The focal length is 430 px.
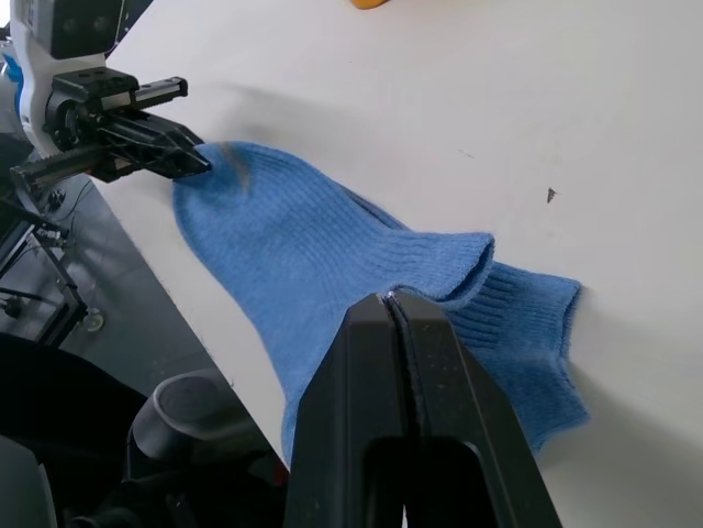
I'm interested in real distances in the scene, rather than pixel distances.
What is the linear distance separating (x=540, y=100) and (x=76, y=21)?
0.782 ft

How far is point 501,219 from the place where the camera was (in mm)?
182

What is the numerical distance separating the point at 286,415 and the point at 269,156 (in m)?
0.133

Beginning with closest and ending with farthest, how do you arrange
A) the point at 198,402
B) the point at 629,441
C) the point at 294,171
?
1. the point at 629,441
2. the point at 294,171
3. the point at 198,402

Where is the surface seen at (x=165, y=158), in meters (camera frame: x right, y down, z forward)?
(-0.105, -0.059, 0.242)

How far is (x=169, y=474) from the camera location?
349mm

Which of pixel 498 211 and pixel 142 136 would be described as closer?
pixel 498 211

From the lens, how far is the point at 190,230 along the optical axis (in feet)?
0.843

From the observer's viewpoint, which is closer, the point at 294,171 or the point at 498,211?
the point at 498,211

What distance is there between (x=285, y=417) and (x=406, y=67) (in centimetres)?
20.7

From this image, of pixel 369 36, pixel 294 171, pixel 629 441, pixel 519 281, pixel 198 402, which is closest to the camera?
pixel 629 441

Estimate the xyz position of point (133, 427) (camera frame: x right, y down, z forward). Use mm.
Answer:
(-201, 152, 395)

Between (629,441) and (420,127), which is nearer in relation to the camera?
(629,441)

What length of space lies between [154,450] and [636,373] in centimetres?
37.7

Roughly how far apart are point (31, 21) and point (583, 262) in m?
0.287

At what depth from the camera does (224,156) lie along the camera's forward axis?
24.1 centimetres

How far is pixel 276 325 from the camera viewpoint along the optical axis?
20.4 centimetres

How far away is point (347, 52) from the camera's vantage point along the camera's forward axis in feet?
0.962

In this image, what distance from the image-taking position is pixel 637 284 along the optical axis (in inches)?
5.74

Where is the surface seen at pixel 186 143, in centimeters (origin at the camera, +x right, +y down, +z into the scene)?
(-9.3, -6.8, 24.1)

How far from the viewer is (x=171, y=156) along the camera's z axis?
24.0 cm

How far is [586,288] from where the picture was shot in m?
0.153

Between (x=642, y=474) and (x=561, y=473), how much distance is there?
0.022m
